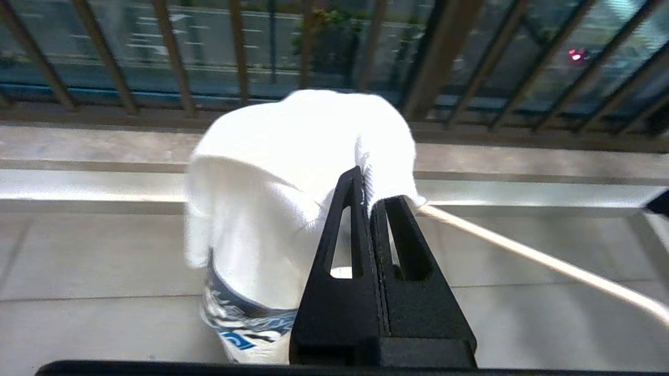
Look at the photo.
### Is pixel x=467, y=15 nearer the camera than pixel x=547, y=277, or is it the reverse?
pixel x=467, y=15

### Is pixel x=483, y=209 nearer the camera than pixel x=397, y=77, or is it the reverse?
pixel x=397, y=77

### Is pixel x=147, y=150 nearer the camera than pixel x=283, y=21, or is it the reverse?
pixel x=283, y=21

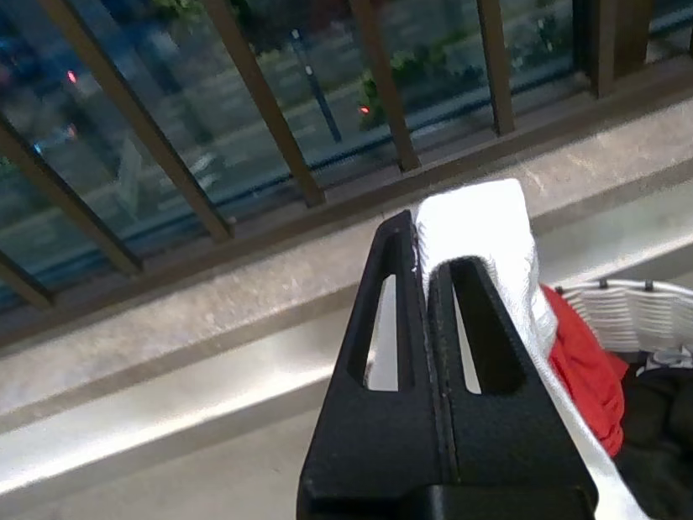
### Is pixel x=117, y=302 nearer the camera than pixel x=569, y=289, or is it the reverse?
pixel x=569, y=289

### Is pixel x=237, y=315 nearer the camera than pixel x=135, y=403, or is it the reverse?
pixel x=237, y=315

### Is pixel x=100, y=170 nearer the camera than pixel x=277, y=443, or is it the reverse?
pixel x=100, y=170

